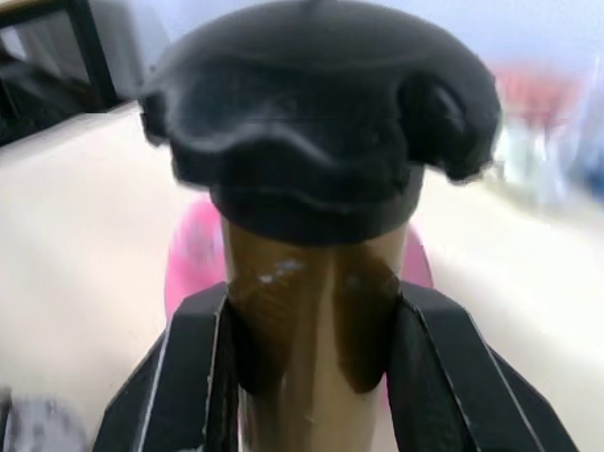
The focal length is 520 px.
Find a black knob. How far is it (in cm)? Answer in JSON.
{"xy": [309, 111], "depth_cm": 5.8}
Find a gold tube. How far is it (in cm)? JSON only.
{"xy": [314, 306], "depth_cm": 7.3}
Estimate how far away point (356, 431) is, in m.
0.094
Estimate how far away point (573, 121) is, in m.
0.523
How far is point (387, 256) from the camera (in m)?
0.072
